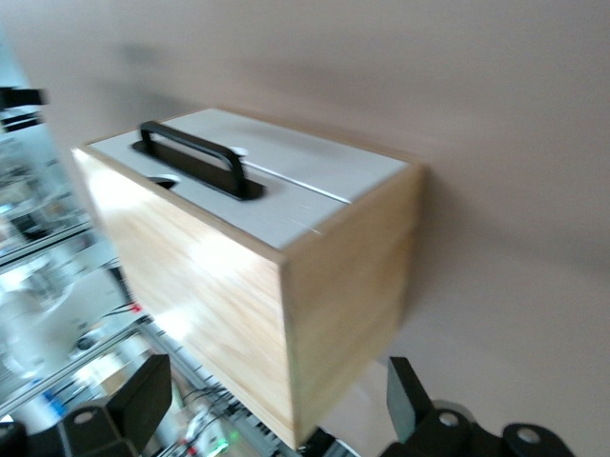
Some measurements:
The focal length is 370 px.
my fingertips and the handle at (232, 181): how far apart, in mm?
Roughly 205 mm

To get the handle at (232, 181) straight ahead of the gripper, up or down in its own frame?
Up

